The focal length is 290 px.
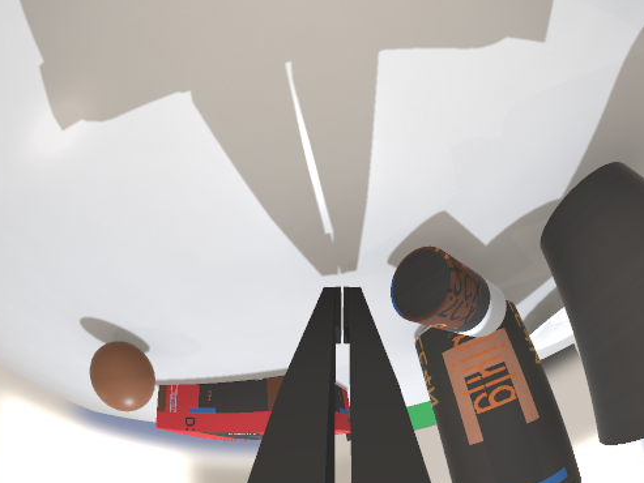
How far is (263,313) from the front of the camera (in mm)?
123

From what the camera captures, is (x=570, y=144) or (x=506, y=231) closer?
(x=570, y=144)

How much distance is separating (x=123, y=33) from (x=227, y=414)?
22.8cm

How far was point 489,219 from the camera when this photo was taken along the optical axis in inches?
3.53

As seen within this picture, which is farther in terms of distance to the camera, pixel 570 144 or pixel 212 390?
pixel 212 390

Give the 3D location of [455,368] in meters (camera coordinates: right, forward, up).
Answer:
(0.062, 0.120, -0.062)

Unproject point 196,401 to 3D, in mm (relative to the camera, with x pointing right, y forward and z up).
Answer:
(-106, 200, -131)

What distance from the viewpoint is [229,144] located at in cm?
6.3

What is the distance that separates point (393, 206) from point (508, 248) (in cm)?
6.3

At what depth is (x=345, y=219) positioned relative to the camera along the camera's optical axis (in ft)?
0.28

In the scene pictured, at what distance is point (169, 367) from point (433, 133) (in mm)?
216

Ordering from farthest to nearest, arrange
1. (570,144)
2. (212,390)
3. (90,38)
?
(212,390)
(570,144)
(90,38)

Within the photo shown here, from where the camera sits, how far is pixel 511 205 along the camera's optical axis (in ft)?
0.28

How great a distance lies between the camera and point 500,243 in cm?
10.1

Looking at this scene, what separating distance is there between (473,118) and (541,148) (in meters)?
0.03

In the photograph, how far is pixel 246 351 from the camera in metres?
0.16

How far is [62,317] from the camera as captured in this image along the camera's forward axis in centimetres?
12.5

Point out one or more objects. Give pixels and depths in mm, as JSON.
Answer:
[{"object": "box", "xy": [230, 409], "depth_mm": 188}, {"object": "ball", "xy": [122, 376], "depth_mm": 119}, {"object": "can", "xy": [498, 426], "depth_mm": 92}, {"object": "cup", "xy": [635, 298], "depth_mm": 48}, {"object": "battery", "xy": [446, 294], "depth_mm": 80}]
